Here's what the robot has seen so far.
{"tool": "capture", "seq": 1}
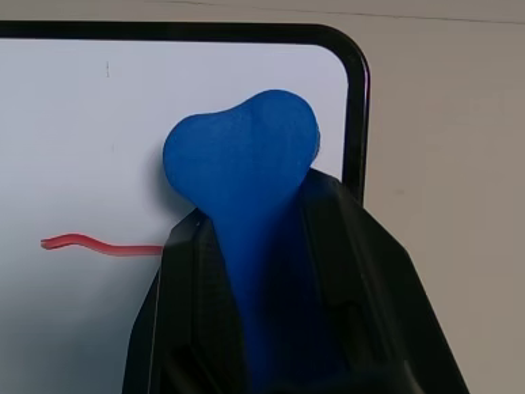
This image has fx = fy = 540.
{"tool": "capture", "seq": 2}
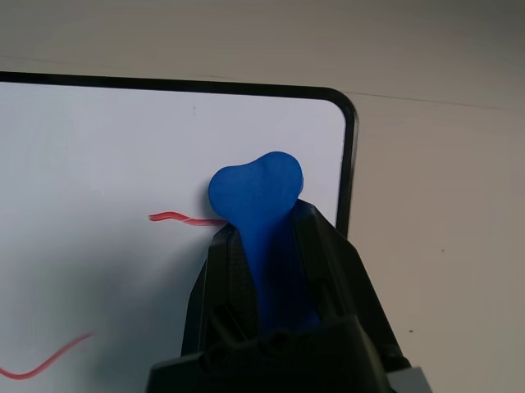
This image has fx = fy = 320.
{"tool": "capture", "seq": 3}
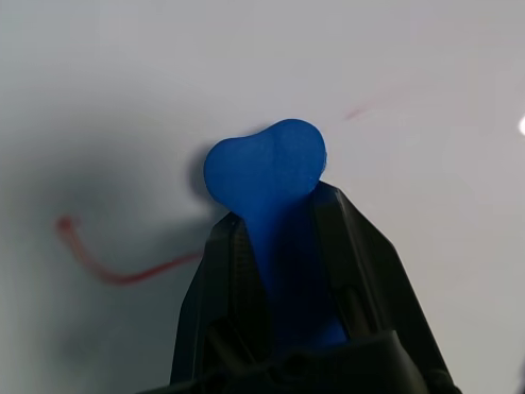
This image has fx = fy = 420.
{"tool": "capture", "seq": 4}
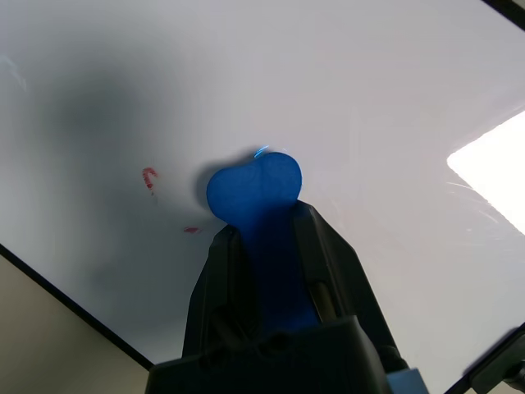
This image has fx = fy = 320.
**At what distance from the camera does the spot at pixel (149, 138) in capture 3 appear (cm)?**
~15.2 cm

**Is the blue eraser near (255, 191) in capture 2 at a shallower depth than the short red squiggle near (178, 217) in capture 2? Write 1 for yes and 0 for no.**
1

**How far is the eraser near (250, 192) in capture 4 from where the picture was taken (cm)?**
~12.3 cm

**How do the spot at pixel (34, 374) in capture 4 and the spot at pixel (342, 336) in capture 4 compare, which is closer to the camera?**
the spot at pixel (342, 336) in capture 4

